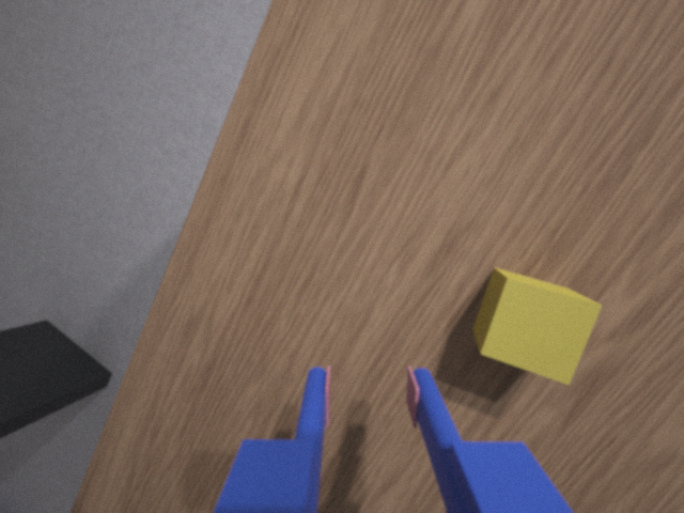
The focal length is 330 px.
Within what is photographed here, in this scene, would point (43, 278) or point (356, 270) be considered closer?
point (356, 270)

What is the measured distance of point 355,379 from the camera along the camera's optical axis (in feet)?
0.64

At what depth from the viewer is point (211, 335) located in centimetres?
22.3

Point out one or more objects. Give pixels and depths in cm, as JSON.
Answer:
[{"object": "cube", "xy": [534, 325], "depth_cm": 13.3}]

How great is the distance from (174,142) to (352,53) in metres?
1.04

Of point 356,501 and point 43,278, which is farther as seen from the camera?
point 43,278

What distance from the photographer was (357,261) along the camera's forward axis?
0.19 metres

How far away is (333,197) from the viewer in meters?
0.19

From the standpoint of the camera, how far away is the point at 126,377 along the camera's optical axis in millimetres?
249

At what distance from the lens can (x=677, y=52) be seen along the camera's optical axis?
0.457 ft

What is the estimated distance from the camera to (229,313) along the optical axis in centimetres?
21.7

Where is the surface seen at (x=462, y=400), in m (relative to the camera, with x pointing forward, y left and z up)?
(0.179, -0.066, -0.079)

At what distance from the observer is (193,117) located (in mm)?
1006

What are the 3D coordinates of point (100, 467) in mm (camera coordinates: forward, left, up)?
(267, 198, -173)

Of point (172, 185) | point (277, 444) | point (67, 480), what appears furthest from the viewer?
point (67, 480)

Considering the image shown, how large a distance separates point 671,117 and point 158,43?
1284 millimetres

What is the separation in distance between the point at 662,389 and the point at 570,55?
0.16 m

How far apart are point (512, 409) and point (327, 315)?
4.38 inches
